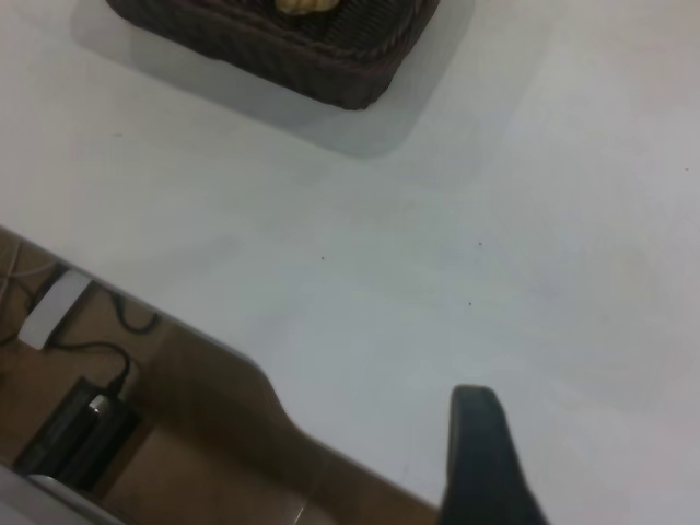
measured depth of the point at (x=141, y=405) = 128.8 centimeters.
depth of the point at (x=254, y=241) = 46.7 centimeters.
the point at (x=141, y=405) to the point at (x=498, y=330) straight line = 100.8 centimeters.
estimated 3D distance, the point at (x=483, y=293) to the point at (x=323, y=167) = 14.8 centimeters.
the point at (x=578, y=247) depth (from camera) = 45.8 centimeters.
